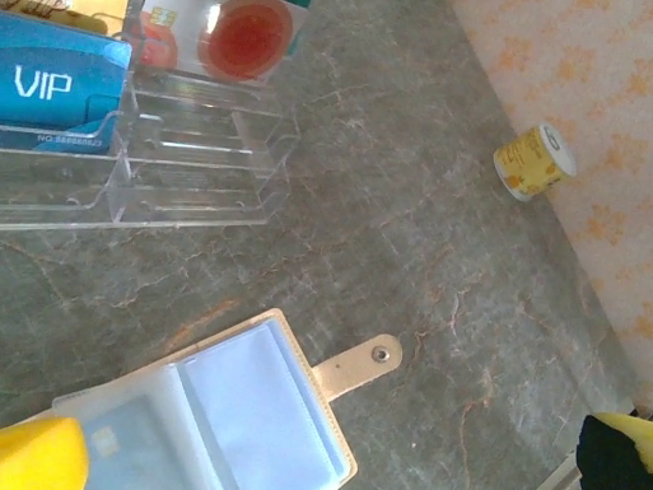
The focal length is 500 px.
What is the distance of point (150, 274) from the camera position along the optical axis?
0.837ft

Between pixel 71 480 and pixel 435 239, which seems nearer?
pixel 71 480

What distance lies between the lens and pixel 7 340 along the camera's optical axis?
0.201 m

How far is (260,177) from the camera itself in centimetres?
33.5

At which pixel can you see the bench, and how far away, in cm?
(430, 255), 42.8 cm

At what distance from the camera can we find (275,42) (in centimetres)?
27.8

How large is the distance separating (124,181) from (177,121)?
0.062m

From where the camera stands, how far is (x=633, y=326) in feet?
2.121

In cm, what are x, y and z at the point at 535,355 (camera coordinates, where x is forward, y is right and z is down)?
(47.0, 19.7, 10.4)

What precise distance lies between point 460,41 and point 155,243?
59.9 centimetres

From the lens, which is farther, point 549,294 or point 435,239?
point 549,294

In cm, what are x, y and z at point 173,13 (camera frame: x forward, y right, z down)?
(23.5, -7.2, -10.9)

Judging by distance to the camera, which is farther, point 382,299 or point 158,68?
point 382,299

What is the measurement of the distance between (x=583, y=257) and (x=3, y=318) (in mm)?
684

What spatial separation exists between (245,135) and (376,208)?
0.405 ft

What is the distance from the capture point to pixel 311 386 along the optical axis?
0.281 metres

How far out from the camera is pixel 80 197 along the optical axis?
9.76 inches

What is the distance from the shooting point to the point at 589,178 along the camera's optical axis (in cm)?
67.9
